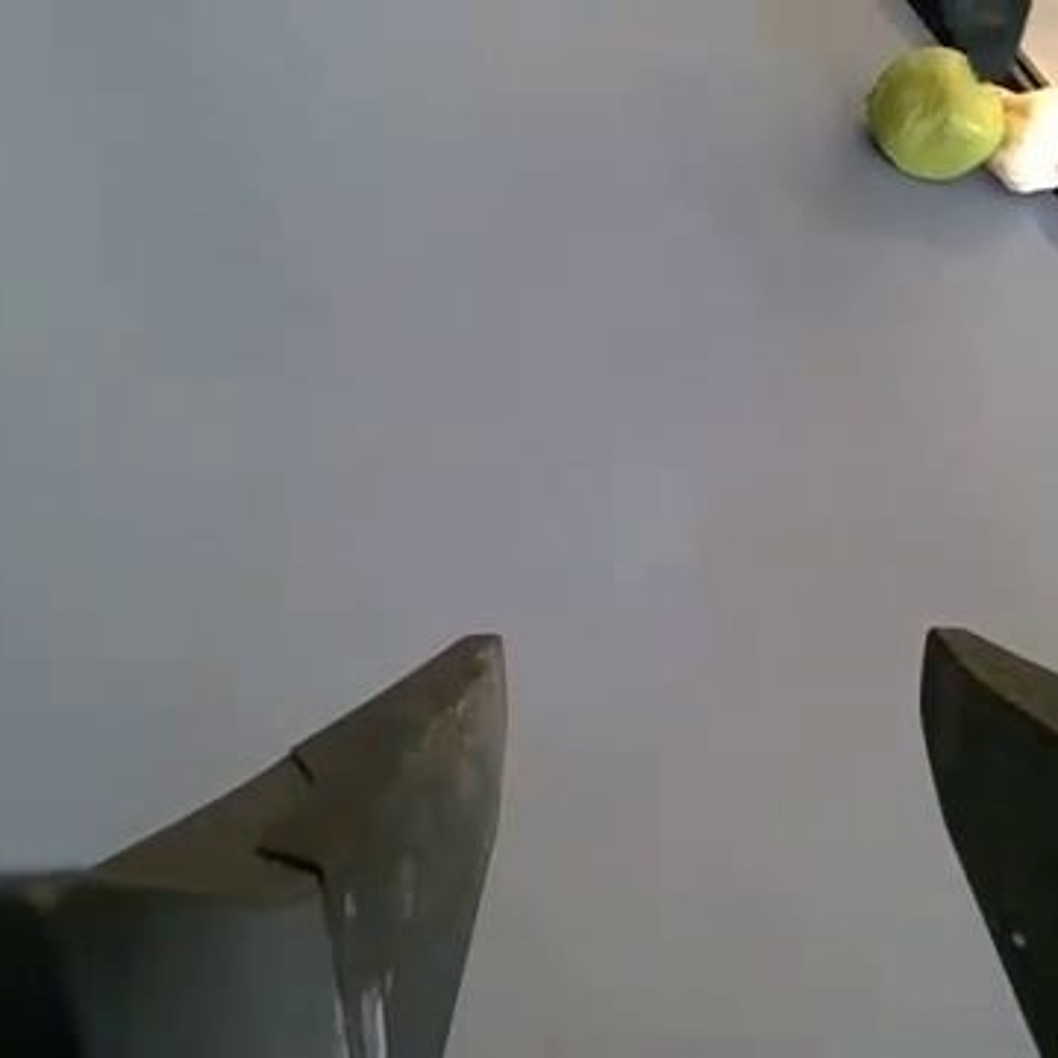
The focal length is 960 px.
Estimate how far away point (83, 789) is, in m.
0.222
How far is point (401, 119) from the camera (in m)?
0.345
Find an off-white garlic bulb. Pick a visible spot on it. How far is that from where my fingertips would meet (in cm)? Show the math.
Where the fingertips would meet: pixel (708, 691), depth: about 10.9 cm
Off-white garlic bulb: pixel (1041, 151), depth: about 41.0 cm
Ahead = object depth - fingertip depth = 41.0 - 10.9 = 30.1 cm
Right of the fingertips: about 17.3 cm
Down from the fingertips: about -18.0 cm
Straight-line distance = sqrt(ahead^2 + right^2 + down^2) = sqrt(30.1^2 + 17.3^2 + (-18.0)^2) = 39.1 cm
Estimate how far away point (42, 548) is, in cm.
24.3
